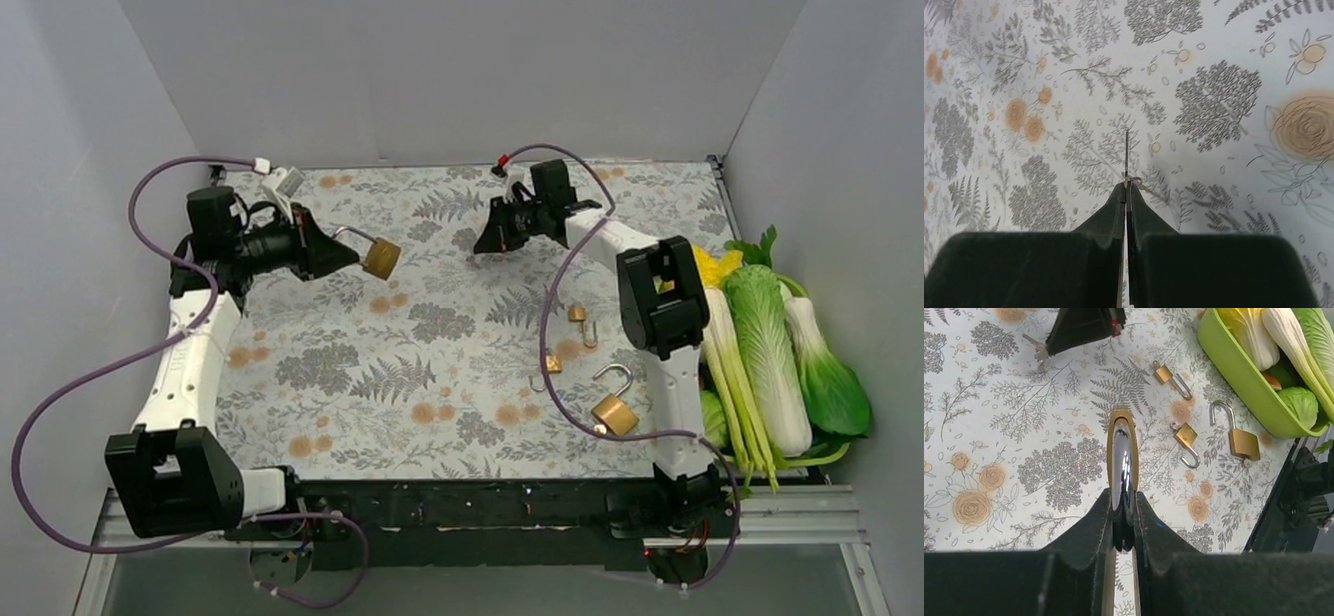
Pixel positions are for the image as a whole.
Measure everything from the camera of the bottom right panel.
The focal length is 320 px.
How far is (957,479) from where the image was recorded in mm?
349

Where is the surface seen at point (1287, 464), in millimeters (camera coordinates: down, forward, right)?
(4, 668, 339)

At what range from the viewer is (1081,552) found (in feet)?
0.25

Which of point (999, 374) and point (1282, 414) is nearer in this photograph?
point (999, 374)

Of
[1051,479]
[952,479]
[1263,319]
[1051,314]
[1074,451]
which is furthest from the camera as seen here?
[1263,319]

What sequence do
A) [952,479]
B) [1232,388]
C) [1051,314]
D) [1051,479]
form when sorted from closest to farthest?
[952,479] → [1051,479] → [1051,314] → [1232,388]

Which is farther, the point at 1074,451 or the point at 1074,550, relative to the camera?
the point at 1074,451

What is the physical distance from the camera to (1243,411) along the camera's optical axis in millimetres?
649

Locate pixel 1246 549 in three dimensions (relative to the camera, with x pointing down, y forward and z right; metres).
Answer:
(0.147, 0.531, 0.198)

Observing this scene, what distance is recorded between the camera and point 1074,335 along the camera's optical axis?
0.39m

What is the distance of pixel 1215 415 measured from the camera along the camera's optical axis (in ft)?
1.97

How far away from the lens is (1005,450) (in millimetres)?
385

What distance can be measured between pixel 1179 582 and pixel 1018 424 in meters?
0.40

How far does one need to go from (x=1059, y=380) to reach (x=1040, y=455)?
123mm

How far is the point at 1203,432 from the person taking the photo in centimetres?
56.9

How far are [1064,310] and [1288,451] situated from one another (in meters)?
0.55

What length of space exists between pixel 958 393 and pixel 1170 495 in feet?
1.06

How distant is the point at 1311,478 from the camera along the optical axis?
62.0 cm

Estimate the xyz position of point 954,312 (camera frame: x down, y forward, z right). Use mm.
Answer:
(-197, 410, -232)

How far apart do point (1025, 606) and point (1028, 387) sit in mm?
430

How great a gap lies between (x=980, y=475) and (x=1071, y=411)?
0.15 m

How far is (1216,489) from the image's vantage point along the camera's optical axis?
21.17 inches
